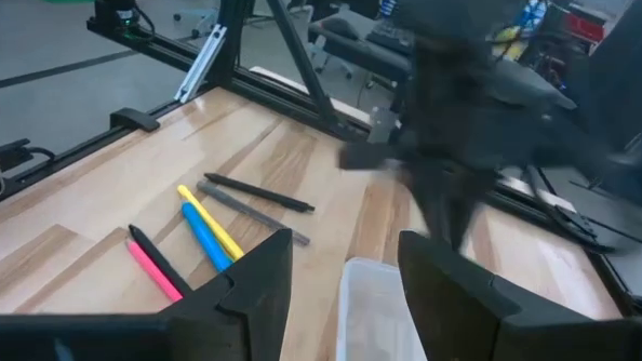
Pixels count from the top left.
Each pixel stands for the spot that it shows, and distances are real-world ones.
**distance from point x=48, y=58 to point x=63, y=56? No need to be exact. Tell me briefly.**
Straight line: 100 millimetres.

**I'm wondering how far point x=9, y=55 is from point x=297, y=358. No need to be exact. Answer in a sentence.**
My estimate is 2736 millimetres.

**how far apart point x=42, y=282 and point x=270, y=219
No need to be exact. Answer in a sentence.**
I get 215 millimetres.

**Estimate the camera's range to point x=270, y=219. No need to be exact. Tell me briefly.**
408 millimetres.

**What is the depth value of point x=69, y=178? No need to be exact. Tell me briefly.**
Approximately 361 millimetres.

**I wonder if point x=297, y=358 is further away from the camera than point x=48, y=58. (yes/no)**
No

**I'd like the distance from the camera to point x=42, y=282. No need to be exact. Tell me briefly.**
About 270 millimetres.

**From the camera, how far is point x=9, y=55? No need to be exact. Tell me briefly.**
About 2075 millimetres from the camera.

